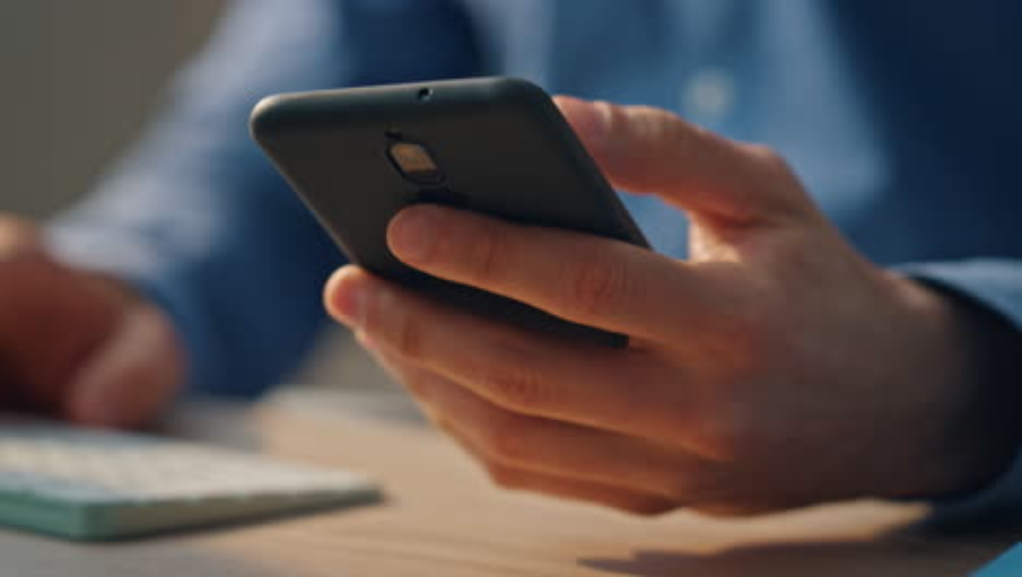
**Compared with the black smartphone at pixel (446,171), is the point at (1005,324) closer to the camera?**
no

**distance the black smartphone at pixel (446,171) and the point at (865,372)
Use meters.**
roughly 0.143 m

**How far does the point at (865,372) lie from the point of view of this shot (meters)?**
roughly 0.461 m

